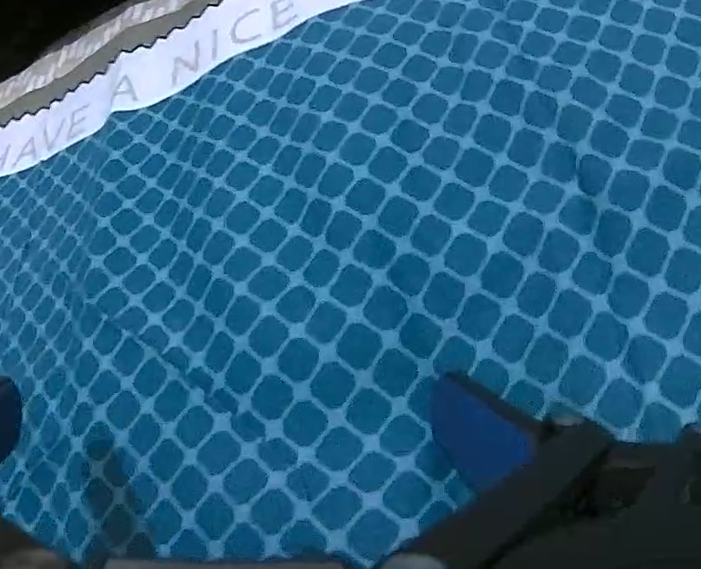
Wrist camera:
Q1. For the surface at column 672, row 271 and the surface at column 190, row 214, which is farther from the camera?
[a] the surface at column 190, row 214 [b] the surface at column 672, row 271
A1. a

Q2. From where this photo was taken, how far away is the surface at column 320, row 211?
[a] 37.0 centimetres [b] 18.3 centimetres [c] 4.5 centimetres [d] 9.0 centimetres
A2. b

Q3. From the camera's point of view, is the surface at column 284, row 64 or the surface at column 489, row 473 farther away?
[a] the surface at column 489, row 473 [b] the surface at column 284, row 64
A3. b

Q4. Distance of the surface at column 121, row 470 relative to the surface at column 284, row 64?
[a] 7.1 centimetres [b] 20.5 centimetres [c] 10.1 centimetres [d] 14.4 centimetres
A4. d

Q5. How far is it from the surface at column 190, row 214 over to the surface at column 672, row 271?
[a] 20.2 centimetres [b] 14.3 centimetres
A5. b

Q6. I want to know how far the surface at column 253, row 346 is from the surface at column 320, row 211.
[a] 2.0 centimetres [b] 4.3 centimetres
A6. b

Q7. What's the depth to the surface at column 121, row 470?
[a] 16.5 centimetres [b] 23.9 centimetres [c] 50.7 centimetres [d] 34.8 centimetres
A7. a

